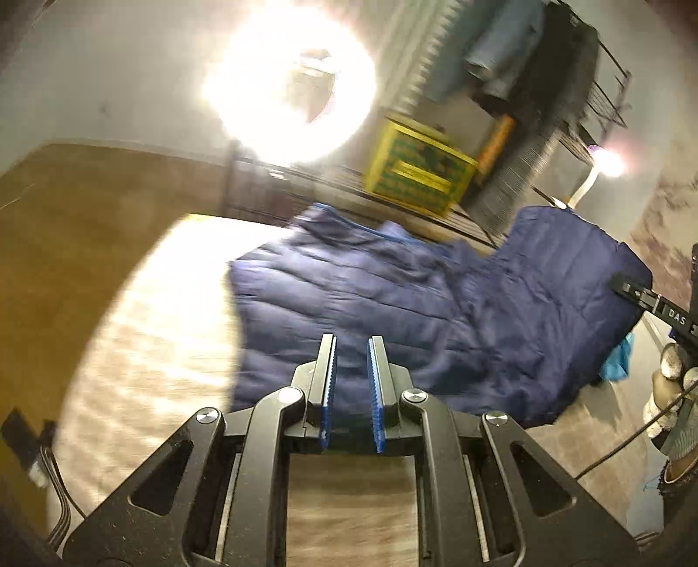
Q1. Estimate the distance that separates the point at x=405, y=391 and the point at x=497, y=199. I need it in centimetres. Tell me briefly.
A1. I'd say 91.3 cm.

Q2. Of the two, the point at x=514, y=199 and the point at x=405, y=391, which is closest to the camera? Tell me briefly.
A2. It's the point at x=405, y=391.

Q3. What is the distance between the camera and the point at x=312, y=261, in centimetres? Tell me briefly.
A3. About 35.8 cm.

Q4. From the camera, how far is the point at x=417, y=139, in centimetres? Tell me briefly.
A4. About 78.9 cm.

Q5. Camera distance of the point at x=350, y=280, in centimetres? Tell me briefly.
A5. 35.0 cm, roughly.

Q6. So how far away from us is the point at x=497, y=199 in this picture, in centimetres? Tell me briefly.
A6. That's 79.1 cm.

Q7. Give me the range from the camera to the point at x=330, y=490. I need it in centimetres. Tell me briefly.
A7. Approximately 18.0 cm.

